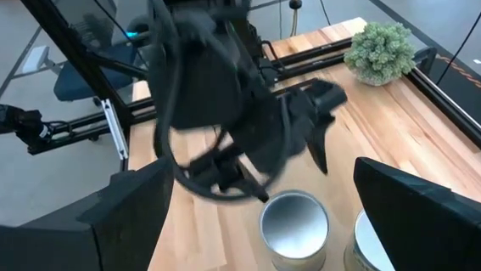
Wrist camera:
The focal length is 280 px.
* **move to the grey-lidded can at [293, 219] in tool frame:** 0.049 m right, 0.160 m down, 0.157 m forward
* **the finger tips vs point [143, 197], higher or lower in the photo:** higher
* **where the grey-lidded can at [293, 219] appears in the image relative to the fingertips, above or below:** below
